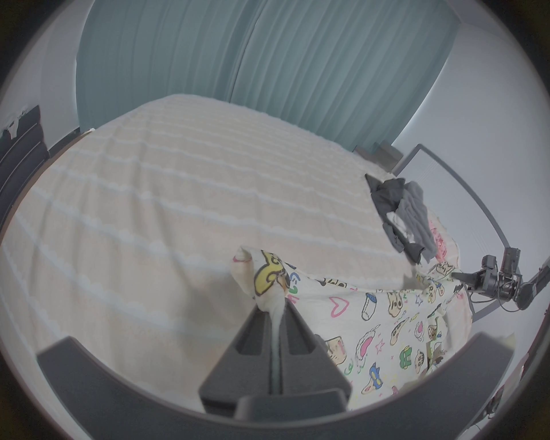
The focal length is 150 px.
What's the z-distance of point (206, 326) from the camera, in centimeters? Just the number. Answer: 12.5
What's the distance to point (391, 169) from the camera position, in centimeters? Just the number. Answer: 125.4
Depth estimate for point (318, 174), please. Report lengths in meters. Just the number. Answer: 0.468
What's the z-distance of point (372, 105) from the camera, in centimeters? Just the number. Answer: 99.3
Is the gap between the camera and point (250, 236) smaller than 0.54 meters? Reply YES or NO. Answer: YES
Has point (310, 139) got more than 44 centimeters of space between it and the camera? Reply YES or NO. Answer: YES
